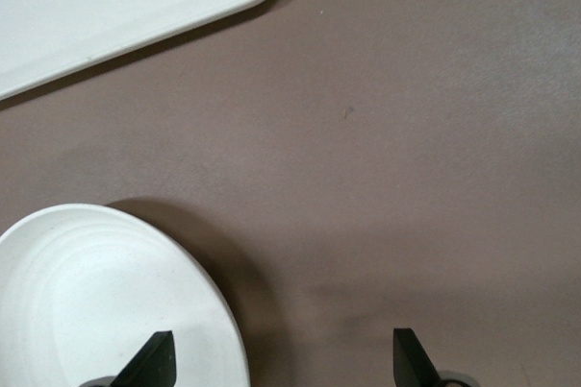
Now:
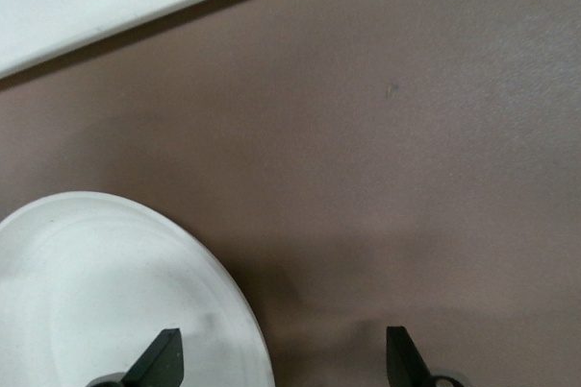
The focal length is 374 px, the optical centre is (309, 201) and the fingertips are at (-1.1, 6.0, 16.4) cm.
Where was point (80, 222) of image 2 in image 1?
[77, 229]
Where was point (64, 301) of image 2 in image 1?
[65, 298]
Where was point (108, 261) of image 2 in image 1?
[103, 263]
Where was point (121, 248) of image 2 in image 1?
[114, 251]
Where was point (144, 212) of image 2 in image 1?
[133, 221]
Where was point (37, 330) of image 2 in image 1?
[40, 325]
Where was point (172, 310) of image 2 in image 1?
[161, 306]
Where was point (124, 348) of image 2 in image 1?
[119, 339]
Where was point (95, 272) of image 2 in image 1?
[92, 272]
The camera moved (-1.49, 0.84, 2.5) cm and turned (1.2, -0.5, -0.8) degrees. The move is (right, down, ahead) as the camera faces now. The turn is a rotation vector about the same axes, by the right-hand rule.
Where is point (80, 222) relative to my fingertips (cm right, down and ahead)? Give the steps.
In image 1: (77, 229)
Lens distortion: small
With the camera's turn undone = (77, 229) rotated by (-1.2, 0.5, 0.8) degrees = (81, 234)
Parallax in y = 234 − 222 = 12 px
Pixels from centre = 234 − 201 = 33 px
Depth = (focal length × move down − pixels from centre × move ahead) ÷ parallax = (374 × 0.84 − 33 × 2.5) ÷ 12 = (314.16 − 82.5) ÷ 12 = 231.66 ÷ 12 = 19.3 cm
Right of the camera ≈ -12.0 cm
Down from the camera ≈ 1.1 cm
Offset = (right, down, depth) − fingertips = (-12.0, 1.1, 19.3) − (-1.1, 6.0, 16.4) = (-10.9, -4.9, 2.9) cm
Between the fingers? no
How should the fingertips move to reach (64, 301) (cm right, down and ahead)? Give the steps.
In image 1: (65, 298)
Lens distortion: small
With the camera's turn undone = (65, 298) rotated by (-1.2, 0.5, 0.8) degrees = (67, 302)
Parallax in x = 67 − 64 = 3 px, too small to triangulate
Depth by eye ≈ 21.0 cm
Right of the camera ≈ -13.9 cm
Down from the camera ≈ 5.7 cm
Offset = (right, down, depth) − fingertips = (-13.9, 5.7, 21.0) − (-1.1, 6.0, 16.4) = (-12.8, -0.3, 4.6) cm
Between the fingers? no
